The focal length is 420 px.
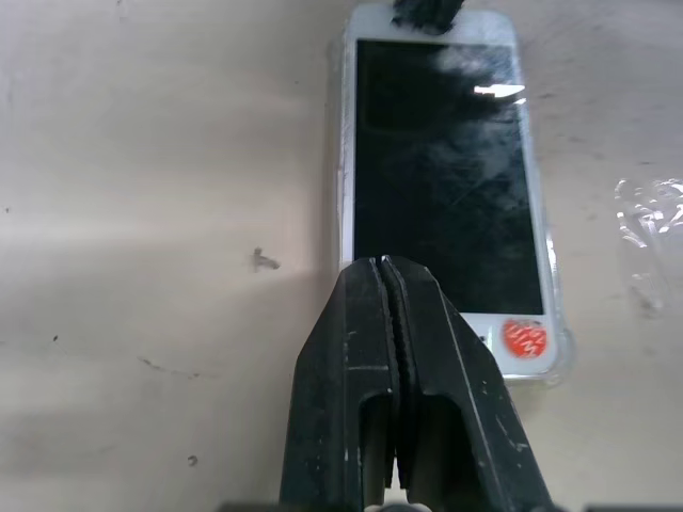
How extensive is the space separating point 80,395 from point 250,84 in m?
0.10

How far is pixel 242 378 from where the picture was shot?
0.10 m

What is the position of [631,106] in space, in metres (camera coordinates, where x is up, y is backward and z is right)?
(0.053, -0.146, 0.102)

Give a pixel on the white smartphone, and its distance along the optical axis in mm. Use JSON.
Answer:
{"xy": [440, 180], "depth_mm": 119}

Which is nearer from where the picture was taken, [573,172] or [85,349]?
[85,349]

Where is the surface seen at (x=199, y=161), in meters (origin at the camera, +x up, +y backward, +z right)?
(0.029, -0.127, -0.043)

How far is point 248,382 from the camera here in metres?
0.10

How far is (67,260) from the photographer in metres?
0.11

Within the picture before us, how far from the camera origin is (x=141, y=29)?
0.14 meters

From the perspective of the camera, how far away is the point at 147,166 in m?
0.12

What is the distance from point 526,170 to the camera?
12.1cm

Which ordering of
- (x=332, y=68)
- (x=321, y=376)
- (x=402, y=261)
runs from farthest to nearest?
(x=332, y=68) → (x=402, y=261) → (x=321, y=376)

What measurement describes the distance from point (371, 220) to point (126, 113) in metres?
0.09

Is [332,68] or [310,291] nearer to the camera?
[310,291]

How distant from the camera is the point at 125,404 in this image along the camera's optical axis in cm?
10.1

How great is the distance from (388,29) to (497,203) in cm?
6.8

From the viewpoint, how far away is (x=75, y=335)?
4.18 inches
